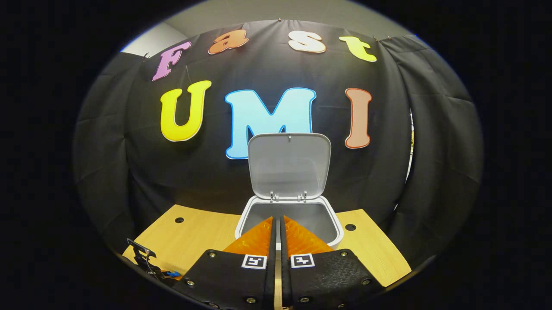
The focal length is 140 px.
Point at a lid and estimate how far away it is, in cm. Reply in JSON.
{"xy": [288, 154], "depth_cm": 30.7}
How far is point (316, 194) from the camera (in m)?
0.354
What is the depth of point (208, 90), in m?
0.449
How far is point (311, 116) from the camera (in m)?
0.478
